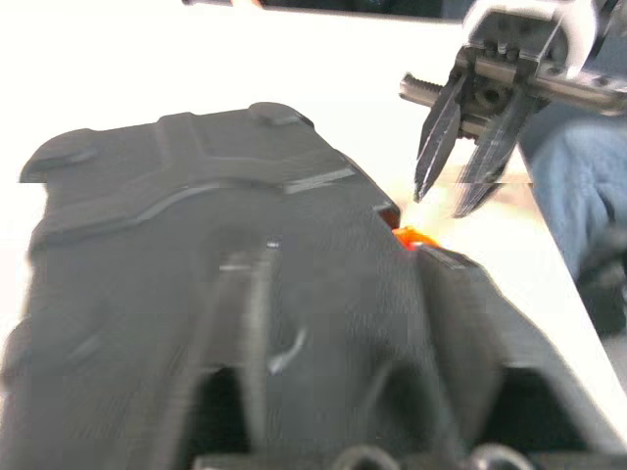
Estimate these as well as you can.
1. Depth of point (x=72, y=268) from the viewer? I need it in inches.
5.3
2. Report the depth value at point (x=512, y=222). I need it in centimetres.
22.8
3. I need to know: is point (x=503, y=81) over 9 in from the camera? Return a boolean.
false
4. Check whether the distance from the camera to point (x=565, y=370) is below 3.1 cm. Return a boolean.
false
